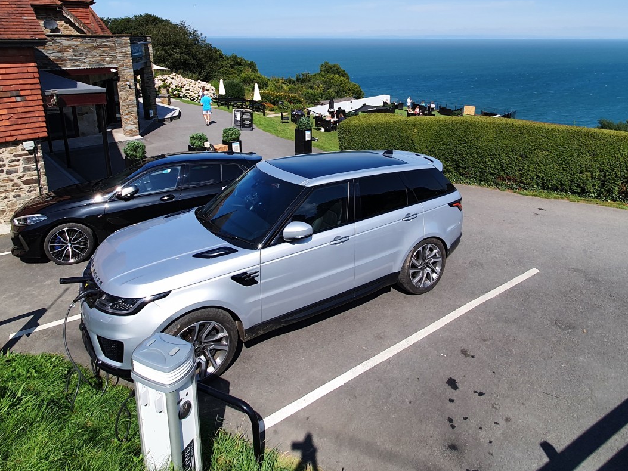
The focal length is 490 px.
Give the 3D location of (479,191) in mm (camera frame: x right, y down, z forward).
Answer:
(4336, -1144, 12616)

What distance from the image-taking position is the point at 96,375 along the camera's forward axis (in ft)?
15.8

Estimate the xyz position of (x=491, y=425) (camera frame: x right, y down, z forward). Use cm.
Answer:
(158, 169, 427)

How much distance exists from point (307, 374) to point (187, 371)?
2.19 metres

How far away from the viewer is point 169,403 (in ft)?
9.81

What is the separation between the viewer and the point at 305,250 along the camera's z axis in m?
5.27

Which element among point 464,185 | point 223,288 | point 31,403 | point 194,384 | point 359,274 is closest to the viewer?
point 194,384

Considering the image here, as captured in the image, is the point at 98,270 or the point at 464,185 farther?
the point at 464,185

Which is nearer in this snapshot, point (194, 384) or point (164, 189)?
point (194, 384)

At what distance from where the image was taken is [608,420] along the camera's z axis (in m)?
4.28

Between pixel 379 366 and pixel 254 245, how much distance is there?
71.8 inches

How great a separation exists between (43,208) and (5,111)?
386cm

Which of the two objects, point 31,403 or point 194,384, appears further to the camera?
point 31,403

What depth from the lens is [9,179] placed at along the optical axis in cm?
1061

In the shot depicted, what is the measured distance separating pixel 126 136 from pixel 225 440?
19.0m

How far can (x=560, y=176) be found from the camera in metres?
12.0

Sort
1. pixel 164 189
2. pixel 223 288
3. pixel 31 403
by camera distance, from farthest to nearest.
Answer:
pixel 164 189
pixel 223 288
pixel 31 403

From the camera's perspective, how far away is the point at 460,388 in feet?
15.6

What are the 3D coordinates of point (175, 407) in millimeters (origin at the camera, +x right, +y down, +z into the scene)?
(-845, 1055, 3016)

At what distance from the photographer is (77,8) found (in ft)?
75.6

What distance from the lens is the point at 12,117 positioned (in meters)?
10.3

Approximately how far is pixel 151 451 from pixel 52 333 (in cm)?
346

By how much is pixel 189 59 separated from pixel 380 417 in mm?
54084
